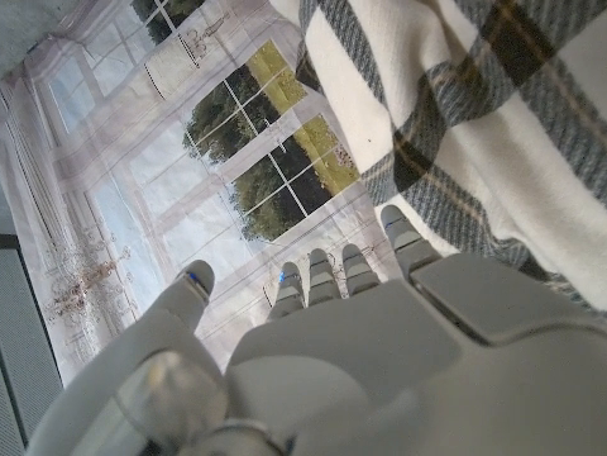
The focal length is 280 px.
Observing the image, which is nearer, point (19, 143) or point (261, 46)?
point (261, 46)

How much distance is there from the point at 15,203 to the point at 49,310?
0.969ft

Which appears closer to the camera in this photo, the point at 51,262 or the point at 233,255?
the point at 233,255

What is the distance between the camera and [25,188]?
689 millimetres

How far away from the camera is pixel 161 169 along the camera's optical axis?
62.4cm

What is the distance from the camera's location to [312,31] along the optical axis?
261 mm

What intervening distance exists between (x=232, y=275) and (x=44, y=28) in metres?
0.916

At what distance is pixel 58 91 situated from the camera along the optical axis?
0.724m

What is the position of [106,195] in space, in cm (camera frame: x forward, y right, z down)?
(64.6, -47.8, -7.2)

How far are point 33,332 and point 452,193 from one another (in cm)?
184.3

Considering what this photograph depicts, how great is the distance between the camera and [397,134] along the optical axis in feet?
0.743

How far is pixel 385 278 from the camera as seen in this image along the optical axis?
51.3 cm

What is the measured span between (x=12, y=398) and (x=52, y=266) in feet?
3.198

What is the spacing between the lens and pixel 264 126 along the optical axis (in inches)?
23.15

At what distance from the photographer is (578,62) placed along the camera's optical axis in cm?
13.7

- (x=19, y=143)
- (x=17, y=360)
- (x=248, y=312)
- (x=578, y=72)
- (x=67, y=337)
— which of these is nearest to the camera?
(x=578, y=72)

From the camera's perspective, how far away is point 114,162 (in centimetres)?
65.4

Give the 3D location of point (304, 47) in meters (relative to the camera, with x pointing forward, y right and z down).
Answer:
(0.335, -0.001, -0.194)

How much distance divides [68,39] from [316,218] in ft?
2.777

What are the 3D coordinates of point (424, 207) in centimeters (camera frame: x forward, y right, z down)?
(25.3, 10.3, -1.6)

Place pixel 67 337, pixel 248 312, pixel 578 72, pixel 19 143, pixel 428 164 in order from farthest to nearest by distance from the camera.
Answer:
1. pixel 19 143
2. pixel 67 337
3. pixel 248 312
4. pixel 428 164
5. pixel 578 72

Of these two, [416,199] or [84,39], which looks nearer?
[416,199]

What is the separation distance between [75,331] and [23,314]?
1070 mm
